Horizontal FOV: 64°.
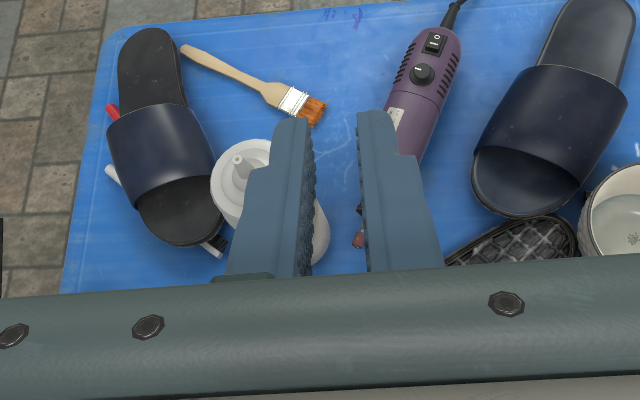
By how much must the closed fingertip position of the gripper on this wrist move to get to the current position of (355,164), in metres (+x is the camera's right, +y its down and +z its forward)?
(0.030, -0.016, 0.339)

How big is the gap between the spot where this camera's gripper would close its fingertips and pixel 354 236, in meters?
0.322

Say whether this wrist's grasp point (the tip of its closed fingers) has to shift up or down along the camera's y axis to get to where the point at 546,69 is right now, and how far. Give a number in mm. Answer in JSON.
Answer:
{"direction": "up", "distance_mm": 93}

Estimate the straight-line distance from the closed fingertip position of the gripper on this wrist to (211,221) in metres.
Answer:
0.326

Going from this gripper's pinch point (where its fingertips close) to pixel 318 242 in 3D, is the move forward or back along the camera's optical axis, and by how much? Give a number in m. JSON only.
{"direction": "forward", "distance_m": 0.273}

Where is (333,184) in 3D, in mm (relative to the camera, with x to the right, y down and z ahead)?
(13, -15, 499)

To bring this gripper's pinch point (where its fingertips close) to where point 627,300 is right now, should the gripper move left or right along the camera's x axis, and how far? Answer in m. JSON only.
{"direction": "right", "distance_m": 0.036}

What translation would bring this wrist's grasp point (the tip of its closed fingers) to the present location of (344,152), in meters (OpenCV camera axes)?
(0.019, -0.029, 0.345)

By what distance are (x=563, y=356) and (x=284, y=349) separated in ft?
0.114

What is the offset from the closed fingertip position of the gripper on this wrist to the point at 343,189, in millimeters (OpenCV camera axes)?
(18, 8, 333)

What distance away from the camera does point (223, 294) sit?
0.255ft

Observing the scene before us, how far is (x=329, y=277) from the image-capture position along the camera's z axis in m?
0.078

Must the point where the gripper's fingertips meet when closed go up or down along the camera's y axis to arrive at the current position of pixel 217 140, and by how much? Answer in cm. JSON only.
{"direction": "up", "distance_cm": 4.3}

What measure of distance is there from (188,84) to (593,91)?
0.395 meters

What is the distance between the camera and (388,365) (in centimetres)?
6.4

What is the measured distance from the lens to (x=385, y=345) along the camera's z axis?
0.067 metres

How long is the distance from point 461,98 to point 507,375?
1.562 ft

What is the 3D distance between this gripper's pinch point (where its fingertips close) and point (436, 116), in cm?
32.7

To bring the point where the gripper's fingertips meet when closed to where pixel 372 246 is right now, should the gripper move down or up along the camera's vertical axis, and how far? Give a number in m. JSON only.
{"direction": "down", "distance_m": 0.028}

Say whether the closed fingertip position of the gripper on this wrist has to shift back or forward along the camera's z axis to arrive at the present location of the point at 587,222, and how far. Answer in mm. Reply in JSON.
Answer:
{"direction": "forward", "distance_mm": 224}
